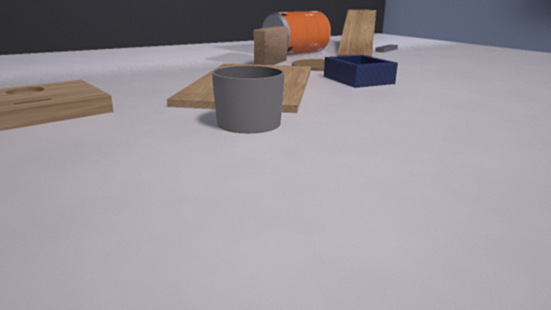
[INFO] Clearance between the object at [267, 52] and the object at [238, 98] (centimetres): 24.6 centimeters
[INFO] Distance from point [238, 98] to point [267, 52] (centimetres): 31.2 centimeters
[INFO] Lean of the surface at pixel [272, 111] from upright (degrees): 4 degrees
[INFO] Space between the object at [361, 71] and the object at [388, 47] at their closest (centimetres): 24.1 centimeters
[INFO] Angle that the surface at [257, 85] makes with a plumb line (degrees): 1 degree
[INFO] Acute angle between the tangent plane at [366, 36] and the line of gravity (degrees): 73 degrees
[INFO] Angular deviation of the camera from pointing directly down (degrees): 68 degrees
